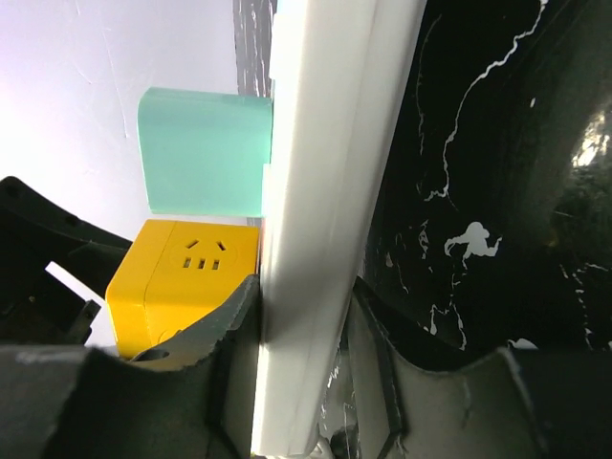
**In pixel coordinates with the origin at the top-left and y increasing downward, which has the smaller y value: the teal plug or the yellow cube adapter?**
the teal plug

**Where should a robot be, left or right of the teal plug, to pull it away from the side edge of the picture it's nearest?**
right

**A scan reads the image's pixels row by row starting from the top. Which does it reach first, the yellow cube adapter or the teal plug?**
the teal plug

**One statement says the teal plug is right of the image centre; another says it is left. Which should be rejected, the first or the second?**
the first

